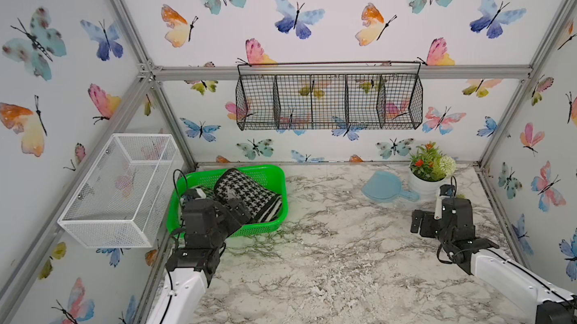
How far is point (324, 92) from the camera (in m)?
0.983
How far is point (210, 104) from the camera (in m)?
1.056
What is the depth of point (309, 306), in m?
0.877
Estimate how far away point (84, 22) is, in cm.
73.2
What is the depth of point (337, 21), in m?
0.865
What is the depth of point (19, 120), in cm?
58.9
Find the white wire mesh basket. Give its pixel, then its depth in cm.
(124, 202), 61.9 cm
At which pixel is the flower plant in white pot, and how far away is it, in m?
(429, 169), 1.008 m
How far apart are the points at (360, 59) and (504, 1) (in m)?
0.406
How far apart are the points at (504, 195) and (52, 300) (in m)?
1.361
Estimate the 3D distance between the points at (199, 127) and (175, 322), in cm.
83.7
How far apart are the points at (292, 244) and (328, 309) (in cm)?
24.1
